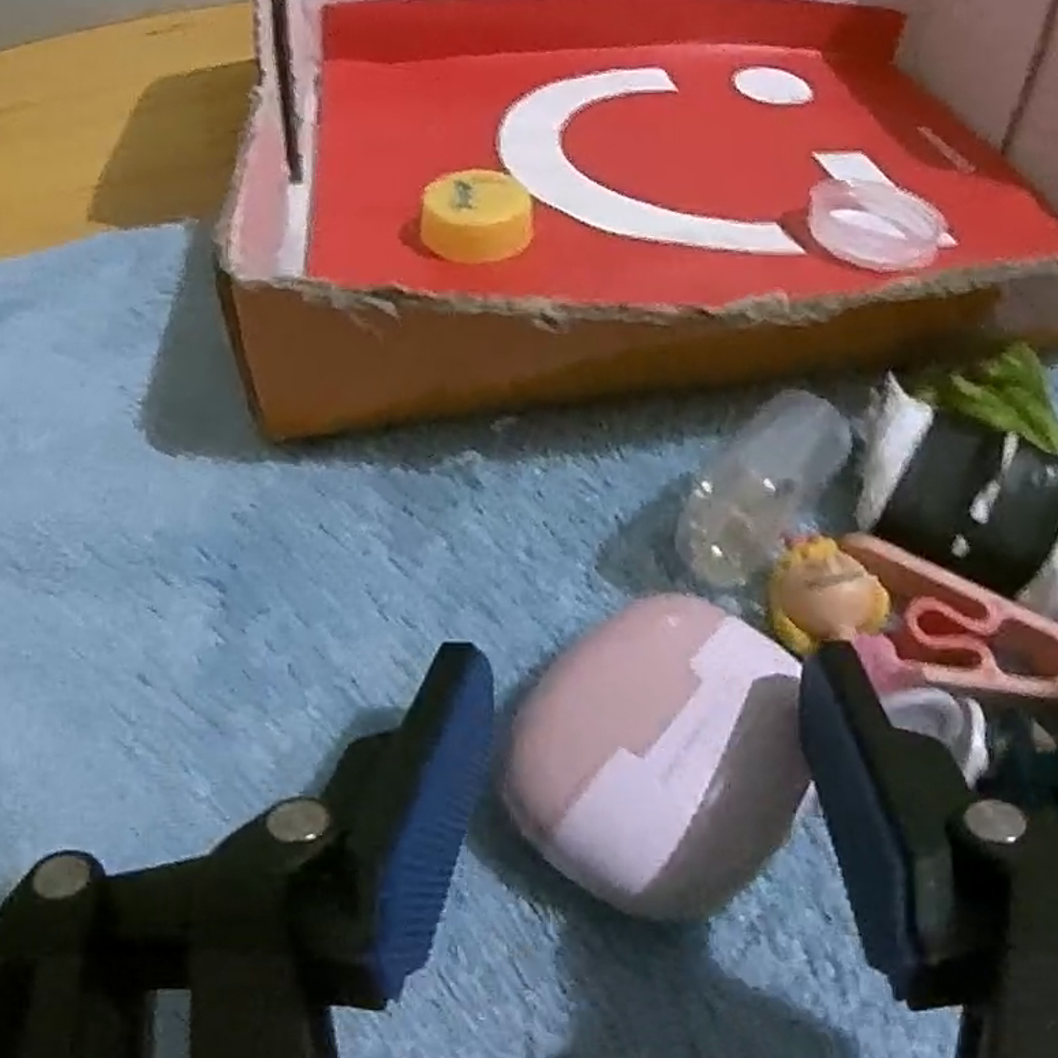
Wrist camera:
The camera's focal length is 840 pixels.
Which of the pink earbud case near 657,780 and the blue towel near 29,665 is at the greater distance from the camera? blue towel
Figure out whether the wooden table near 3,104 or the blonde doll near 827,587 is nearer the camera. blonde doll
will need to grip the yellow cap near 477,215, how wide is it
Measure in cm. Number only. 3.0
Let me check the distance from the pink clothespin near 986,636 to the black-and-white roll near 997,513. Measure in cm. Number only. 2.6
